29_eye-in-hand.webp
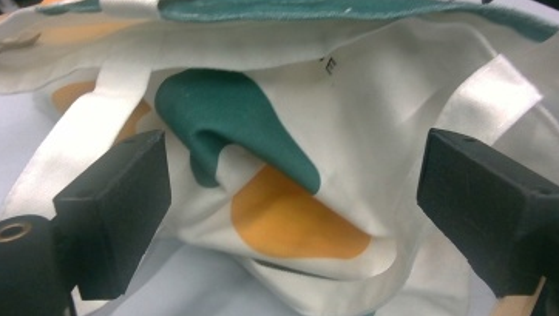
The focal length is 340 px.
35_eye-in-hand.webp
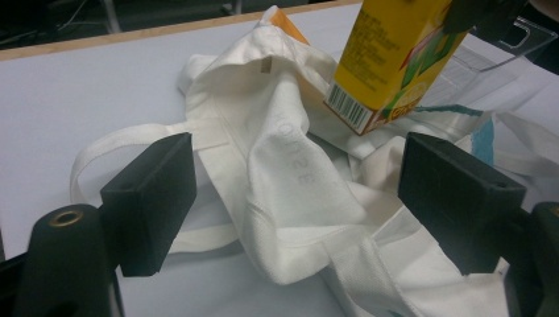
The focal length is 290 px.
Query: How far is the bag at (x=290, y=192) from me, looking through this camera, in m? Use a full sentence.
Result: Looking through the camera, the bag at (x=290, y=192) is about 0.175m away.
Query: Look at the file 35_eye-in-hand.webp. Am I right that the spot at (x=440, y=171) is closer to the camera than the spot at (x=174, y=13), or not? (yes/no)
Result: yes
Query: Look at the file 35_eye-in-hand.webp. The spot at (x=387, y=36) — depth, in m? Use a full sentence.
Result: The picture puts the spot at (x=387, y=36) at a depth of 0.159m.
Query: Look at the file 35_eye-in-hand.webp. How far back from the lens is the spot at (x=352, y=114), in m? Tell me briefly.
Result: The spot at (x=352, y=114) lies at roughly 0.203m from the camera.
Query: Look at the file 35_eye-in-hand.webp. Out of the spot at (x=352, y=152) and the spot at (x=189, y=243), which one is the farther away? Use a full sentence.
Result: Comparing the spot at (x=352, y=152) with the spot at (x=189, y=243), the object at greater depth is the spot at (x=352, y=152).
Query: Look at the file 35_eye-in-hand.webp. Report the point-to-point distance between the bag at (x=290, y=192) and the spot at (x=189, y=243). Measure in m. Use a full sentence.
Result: A straight line from the bag at (x=290, y=192) to the spot at (x=189, y=243) would be 0.095m long.
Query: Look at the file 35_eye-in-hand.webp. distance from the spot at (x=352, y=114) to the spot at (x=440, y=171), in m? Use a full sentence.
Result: The segment joining the spot at (x=352, y=114) and the spot at (x=440, y=171) has a length of 0.124m.
